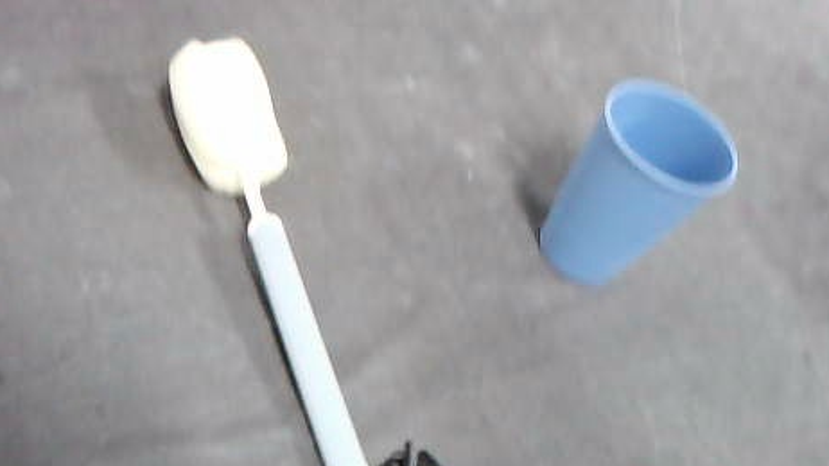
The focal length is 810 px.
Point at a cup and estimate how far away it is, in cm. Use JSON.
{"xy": [637, 181], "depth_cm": 42.8}
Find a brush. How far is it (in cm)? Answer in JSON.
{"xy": [289, 303], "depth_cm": 41.1}
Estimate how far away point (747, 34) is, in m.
0.773
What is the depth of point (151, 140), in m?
0.465
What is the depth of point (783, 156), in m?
0.672
